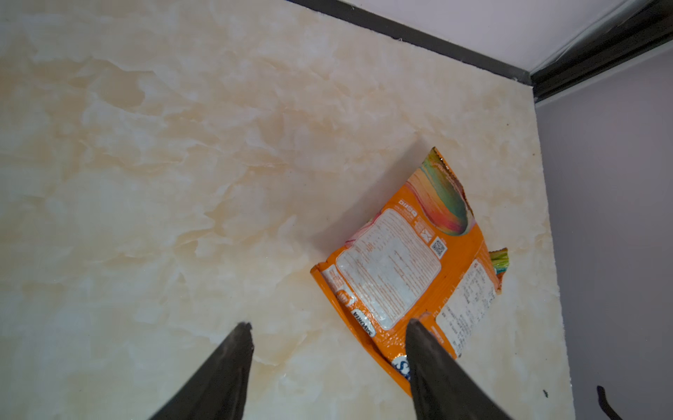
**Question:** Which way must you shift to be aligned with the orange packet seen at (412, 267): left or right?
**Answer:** Right, that's it.

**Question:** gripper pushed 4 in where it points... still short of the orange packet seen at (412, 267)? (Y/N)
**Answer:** N

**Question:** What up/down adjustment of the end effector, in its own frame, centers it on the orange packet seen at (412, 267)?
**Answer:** Go 1.1 in down.

